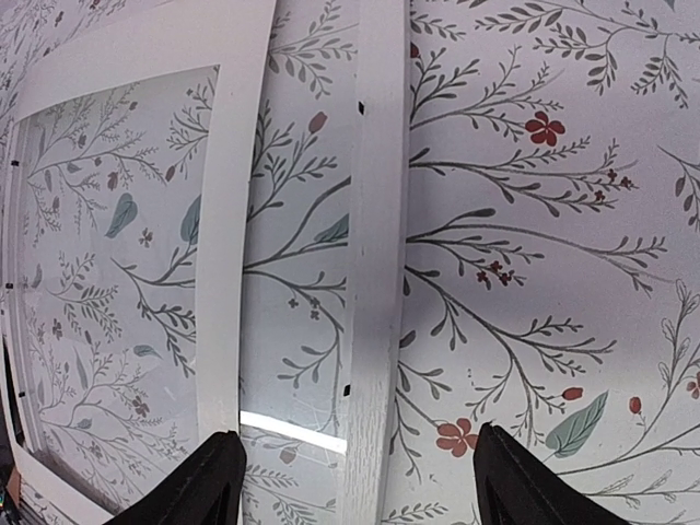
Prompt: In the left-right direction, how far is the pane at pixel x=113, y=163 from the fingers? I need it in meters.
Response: left 0.146 m

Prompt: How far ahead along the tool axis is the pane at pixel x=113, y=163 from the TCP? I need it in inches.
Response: roughly 5.3 in

